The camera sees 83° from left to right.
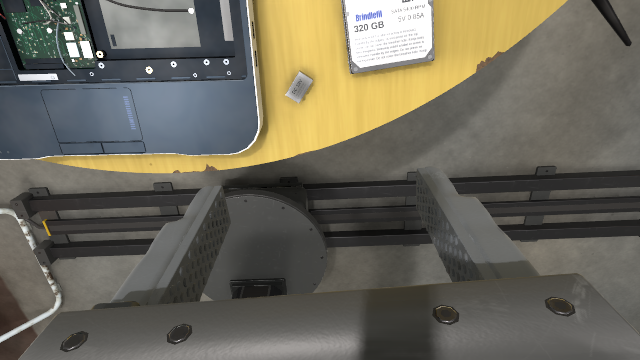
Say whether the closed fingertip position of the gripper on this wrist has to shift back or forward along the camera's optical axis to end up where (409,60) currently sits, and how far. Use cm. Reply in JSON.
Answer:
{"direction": "forward", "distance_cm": 14.0}

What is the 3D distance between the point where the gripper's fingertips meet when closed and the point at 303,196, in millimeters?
895

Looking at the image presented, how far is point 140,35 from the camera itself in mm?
296

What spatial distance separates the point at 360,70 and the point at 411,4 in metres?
0.06

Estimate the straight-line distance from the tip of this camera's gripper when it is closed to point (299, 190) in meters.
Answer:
0.92

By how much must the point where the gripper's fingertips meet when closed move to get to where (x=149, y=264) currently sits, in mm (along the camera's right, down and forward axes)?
(-53, 19, -52)

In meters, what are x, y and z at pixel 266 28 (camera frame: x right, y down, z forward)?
(-0.044, -0.125, 0.301)

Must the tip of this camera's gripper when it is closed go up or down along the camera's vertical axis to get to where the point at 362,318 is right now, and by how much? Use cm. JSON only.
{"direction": "down", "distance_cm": 1.9}

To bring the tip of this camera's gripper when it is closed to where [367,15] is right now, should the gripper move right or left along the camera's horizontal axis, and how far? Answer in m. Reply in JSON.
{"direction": "right", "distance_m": 0.037}

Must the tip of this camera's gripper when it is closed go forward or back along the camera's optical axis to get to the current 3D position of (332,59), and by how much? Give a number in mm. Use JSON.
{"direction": "forward", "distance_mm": 148}

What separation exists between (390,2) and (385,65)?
0.156 ft

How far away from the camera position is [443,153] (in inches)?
45.46

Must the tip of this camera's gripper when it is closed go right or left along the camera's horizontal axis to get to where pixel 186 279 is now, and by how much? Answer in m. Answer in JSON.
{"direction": "left", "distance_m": 0.042}

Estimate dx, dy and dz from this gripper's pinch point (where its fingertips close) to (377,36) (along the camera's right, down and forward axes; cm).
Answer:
(4.6, -12.4, 13.1)

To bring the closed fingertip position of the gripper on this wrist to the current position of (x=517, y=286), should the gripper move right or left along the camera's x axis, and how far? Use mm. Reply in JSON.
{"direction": "right", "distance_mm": 39}

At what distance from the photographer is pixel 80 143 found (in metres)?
0.32

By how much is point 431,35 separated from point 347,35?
0.223 ft

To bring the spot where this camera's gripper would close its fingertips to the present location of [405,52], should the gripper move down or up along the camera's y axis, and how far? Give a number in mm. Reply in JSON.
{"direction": "up", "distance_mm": 112}

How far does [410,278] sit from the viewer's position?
1377 millimetres

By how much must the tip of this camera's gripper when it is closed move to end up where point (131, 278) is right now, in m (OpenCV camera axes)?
(-0.055, 0.022, -0.057)
